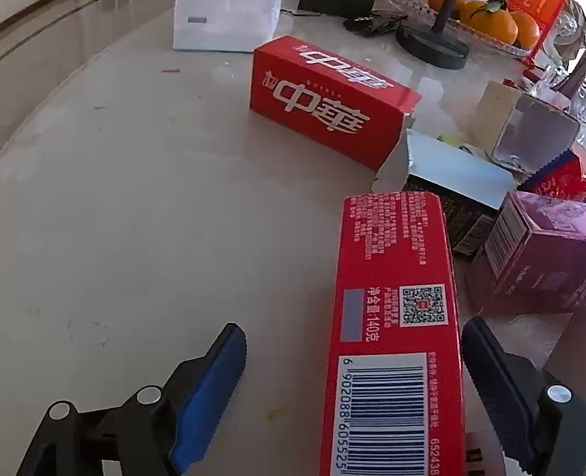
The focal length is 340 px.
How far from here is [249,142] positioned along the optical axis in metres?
0.19

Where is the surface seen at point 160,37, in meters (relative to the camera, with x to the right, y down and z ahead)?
(-0.139, -0.192, 0.275)

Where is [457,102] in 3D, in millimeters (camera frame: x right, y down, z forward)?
(156, -136, 287)

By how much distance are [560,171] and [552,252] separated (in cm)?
5.3

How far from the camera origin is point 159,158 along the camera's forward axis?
176 mm

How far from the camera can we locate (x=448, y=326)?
79 millimetres

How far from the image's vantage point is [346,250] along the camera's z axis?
106 millimetres

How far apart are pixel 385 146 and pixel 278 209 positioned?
0.07m

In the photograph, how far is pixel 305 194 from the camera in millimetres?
176

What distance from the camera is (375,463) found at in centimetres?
6.3

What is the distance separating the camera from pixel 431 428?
6.4 cm

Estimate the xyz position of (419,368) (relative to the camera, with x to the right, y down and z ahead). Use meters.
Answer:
(0.030, 0.032, 0.074)

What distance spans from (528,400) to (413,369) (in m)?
0.03

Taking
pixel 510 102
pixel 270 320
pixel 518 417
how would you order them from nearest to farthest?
1. pixel 518 417
2. pixel 270 320
3. pixel 510 102

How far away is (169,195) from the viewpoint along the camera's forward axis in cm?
16.2

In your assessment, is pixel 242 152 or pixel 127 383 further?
pixel 242 152

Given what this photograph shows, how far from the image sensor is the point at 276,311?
0.13m

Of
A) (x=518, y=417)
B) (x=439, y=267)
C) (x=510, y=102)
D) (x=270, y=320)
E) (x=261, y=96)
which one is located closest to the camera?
(x=518, y=417)

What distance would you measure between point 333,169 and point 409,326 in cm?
12.4

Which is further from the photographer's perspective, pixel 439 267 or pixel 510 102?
pixel 510 102

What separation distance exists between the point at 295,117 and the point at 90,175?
0.410ft

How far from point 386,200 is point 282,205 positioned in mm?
66

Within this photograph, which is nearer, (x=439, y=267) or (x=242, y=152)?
(x=439, y=267)
